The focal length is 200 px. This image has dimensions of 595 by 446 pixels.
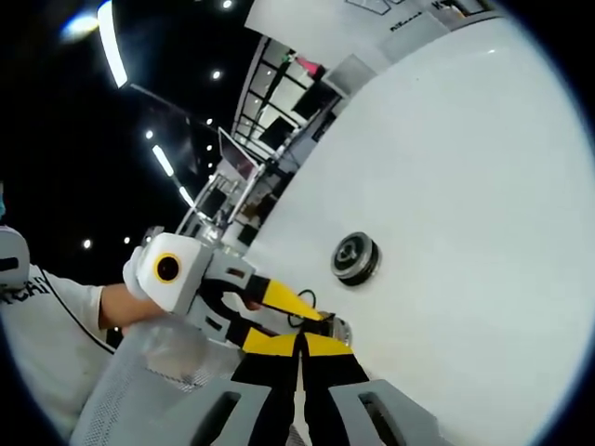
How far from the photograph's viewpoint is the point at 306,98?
2.707 m

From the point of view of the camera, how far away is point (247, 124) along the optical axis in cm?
416.3

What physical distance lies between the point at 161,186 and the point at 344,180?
4.262m

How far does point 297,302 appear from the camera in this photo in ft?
0.455

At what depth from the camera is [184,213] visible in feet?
15.708

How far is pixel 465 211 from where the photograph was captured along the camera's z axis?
3.89 inches

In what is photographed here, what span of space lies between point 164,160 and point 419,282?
329.1 cm

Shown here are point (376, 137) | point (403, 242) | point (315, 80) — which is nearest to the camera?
point (403, 242)

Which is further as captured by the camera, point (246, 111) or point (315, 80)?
point (246, 111)

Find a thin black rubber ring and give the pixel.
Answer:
[306,300]

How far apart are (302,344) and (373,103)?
0.600m

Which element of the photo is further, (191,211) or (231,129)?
(191,211)

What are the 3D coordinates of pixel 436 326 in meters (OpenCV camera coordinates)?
(0.075, 0.049, 0.081)

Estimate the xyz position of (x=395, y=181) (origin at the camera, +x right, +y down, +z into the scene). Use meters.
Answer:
(0.102, -0.060, 0.186)

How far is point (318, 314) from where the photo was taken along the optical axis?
13.5cm

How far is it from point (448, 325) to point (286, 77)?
3.815 m

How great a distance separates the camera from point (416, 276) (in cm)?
11.2

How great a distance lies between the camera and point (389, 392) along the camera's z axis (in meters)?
0.046
